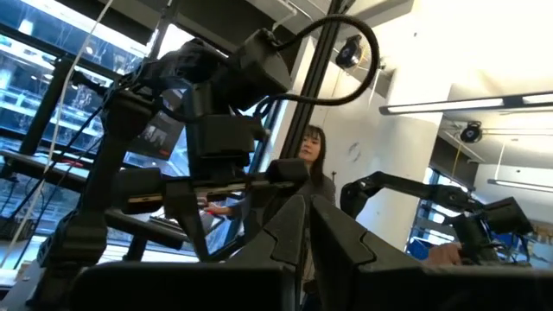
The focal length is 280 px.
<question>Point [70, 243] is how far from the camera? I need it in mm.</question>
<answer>478 millimeters</answer>
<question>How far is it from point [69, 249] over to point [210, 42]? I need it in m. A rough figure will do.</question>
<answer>3.14 meters</answer>
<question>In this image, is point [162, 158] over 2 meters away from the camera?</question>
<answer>No</answer>
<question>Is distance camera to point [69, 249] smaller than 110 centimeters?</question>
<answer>Yes</answer>
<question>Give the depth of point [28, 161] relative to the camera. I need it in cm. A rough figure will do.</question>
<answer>97 centimeters</answer>
